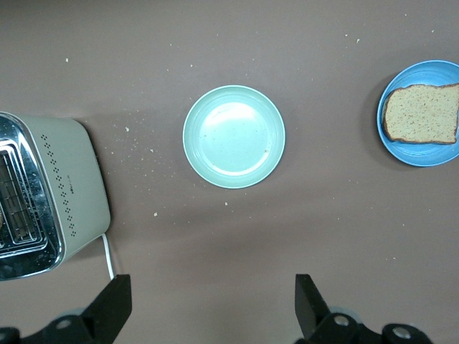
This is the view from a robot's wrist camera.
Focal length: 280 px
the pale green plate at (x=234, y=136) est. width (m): 0.198
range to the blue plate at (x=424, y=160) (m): 0.549
